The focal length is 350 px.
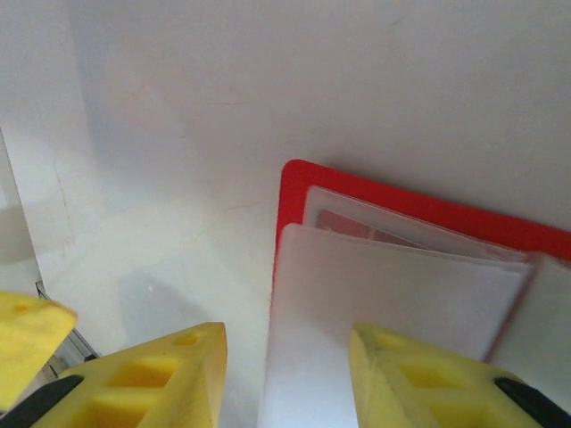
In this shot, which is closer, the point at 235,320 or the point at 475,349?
the point at 475,349

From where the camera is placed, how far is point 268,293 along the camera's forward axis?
166 millimetres

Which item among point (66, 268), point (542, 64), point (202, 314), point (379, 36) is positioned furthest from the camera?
point (66, 268)

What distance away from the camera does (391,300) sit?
108 millimetres

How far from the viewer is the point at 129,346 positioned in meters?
0.328

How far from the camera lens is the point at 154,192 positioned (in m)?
0.214

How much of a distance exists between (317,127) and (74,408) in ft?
0.333

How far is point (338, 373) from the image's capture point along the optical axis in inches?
5.09

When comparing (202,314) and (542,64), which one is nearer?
(542,64)

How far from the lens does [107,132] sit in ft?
0.785

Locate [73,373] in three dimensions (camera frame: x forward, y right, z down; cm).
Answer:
(6.6, -4.0, 3.0)

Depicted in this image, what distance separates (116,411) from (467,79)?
0.106 m

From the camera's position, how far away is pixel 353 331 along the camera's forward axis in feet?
0.289

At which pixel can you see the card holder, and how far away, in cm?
(294, 191), 13.1 cm

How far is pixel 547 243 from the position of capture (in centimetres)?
8.4

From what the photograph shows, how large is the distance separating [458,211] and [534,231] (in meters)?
0.018

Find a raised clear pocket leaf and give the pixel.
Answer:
(384, 304)

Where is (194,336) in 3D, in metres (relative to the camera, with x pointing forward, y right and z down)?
(0.082, -0.021, 0.029)

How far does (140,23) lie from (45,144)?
23.7 centimetres
